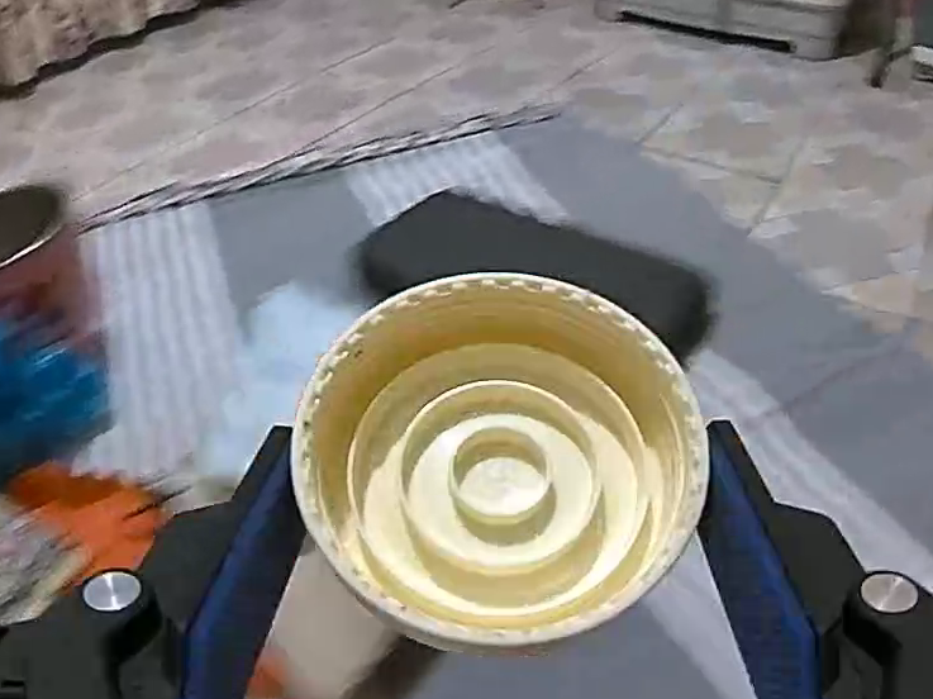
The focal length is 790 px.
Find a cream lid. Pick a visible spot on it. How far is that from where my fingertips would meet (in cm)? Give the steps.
Where the fingertips would meet: at (495, 451), depth ≈ 13.1 cm
Cream lid: at (498, 455), depth ≈ 12.0 cm
Ahead = object depth − fingertip depth = 12.0 − 13.1 = -1.1 cm
Right of the fingertips ≈ 0.0 cm
Down from the fingertips ≈ -0.2 cm
Total distance = √(ahead² + right² + down²) = √((-1.1)² + 0.0² + (-0.2)²) = 1.1 cm
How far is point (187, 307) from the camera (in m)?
0.35
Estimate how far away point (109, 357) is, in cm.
32.2
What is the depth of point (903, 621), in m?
0.07
